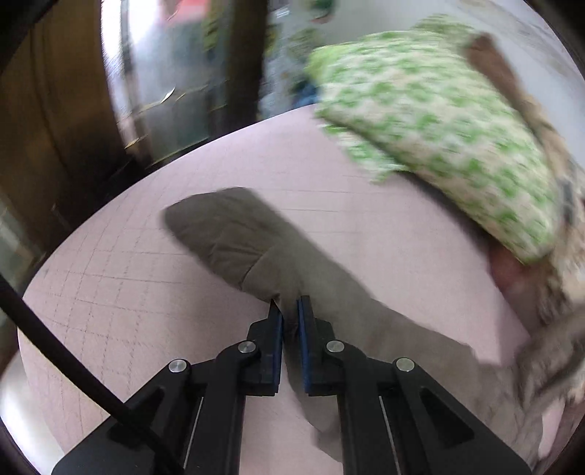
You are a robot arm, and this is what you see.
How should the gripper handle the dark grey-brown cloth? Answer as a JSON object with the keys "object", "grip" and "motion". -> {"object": "dark grey-brown cloth", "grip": "pinch a fold firmly enough that it does not slip", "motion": "lift slowly and keep the loose end from snagging"}
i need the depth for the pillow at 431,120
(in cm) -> 24.8 cm
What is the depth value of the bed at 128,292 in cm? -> 16.8 cm
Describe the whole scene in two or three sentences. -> A black gripper is holding a piece of dark grey-brown cloth above a flat surface covered with pale pink fabric, which looks like a bed. A green and white patterned item that looks like a pillow lies further back, with more patterned fabric to the right. The background is blurry, with dark brown furniture at the upper left.
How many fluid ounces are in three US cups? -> Three US cups are 24 US fluid ounces.
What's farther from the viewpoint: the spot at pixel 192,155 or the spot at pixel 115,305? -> The spot at pixel 192,155
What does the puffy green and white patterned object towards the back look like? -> It looks like a pillow in a green and white patterned cover.
